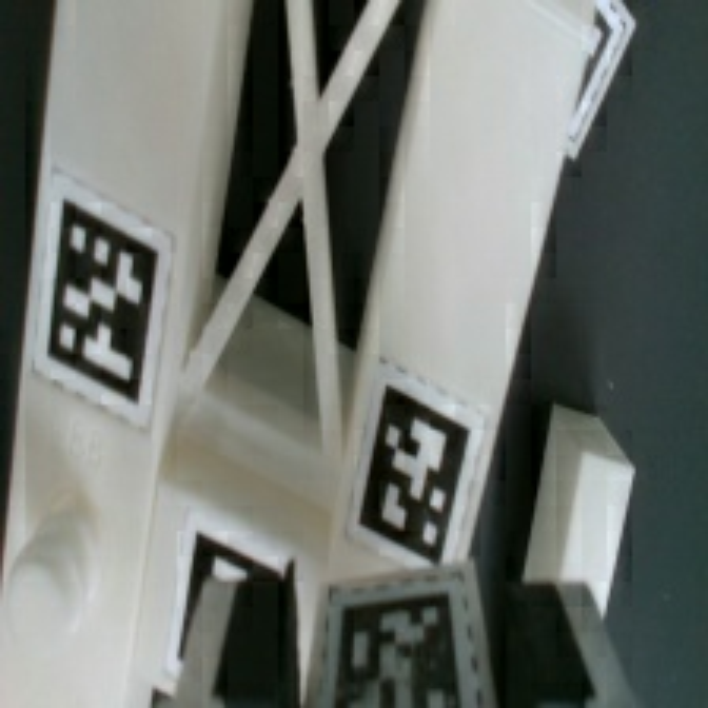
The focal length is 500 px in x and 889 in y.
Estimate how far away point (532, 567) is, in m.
0.220
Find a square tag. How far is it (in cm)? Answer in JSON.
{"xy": [105, 273], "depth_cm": 10.5}
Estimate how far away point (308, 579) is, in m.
0.117
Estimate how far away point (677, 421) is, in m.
0.218
